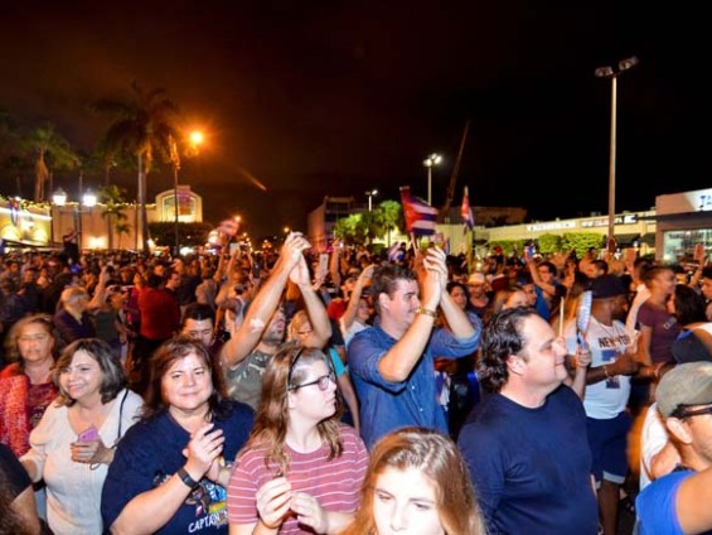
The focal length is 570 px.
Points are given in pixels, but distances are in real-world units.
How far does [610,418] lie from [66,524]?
430cm

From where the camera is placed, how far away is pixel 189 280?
1201 cm

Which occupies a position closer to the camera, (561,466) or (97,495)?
(561,466)

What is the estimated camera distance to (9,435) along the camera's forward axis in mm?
4000

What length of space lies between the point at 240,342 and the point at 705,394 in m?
2.92

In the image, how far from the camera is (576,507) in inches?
107

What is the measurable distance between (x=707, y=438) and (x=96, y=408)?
10.7 ft

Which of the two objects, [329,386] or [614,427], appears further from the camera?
[614,427]

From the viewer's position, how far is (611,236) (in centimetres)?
1800

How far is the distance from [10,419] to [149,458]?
1.88 meters

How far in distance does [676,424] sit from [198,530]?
87.3 inches

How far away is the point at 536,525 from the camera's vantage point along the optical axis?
8.78 ft

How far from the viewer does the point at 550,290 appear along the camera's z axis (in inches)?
380

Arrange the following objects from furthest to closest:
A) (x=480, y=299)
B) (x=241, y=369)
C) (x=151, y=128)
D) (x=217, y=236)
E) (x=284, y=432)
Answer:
(x=151, y=128) > (x=217, y=236) > (x=480, y=299) > (x=241, y=369) > (x=284, y=432)

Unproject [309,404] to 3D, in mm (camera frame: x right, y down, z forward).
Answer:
(-219, 642, 2705)

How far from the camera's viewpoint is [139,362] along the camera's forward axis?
8.30 m

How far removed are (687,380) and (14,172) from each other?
89.4m

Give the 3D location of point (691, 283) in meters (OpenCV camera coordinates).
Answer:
(6.07, 0.29, 10.22)

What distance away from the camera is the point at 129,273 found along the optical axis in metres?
13.2

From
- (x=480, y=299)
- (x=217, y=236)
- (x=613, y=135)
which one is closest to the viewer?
(x=480, y=299)

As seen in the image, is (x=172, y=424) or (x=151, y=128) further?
(x=151, y=128)

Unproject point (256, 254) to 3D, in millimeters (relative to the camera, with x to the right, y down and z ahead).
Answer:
(-5622, -746, 32651)

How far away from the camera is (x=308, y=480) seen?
8.52ft
